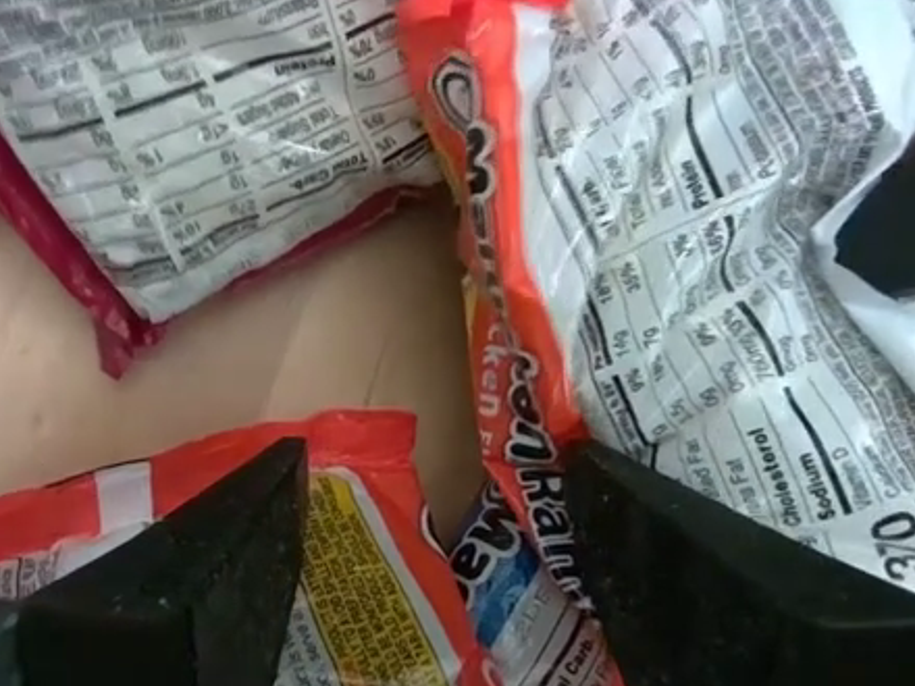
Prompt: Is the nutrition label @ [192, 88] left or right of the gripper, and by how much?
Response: left by 1.4 in

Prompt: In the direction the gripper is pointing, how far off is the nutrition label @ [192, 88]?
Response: 0.3 in

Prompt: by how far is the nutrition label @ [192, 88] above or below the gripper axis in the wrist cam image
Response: up by 2.3 in

